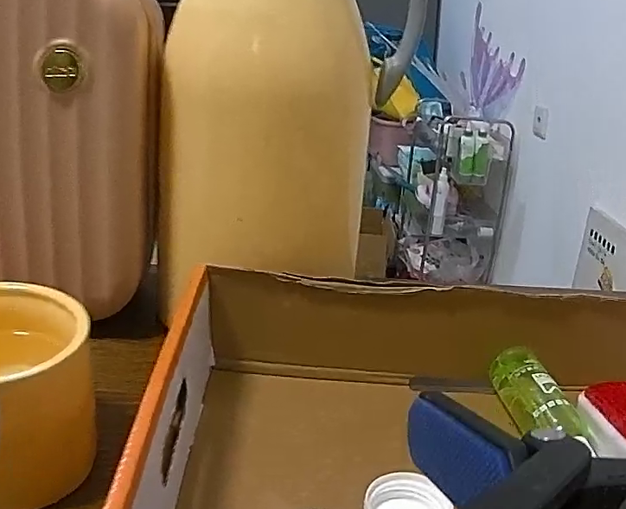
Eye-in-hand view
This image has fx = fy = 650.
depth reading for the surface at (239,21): 354 mm
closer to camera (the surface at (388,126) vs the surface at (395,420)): the surface at (395,420)
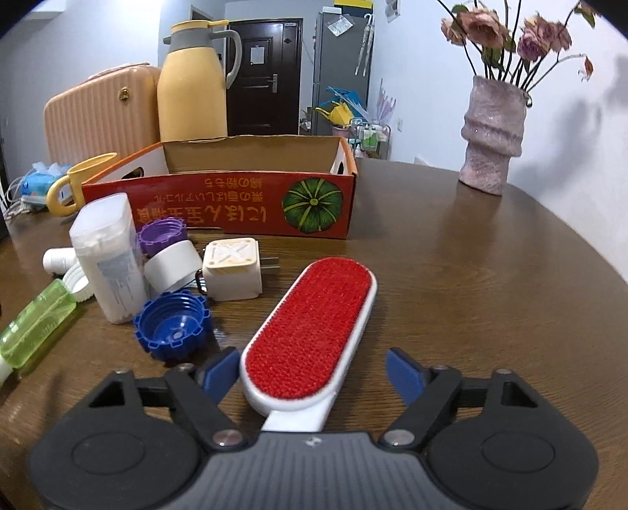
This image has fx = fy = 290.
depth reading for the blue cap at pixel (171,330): 183 mm
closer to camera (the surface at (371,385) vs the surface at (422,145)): the surface at (371,385)
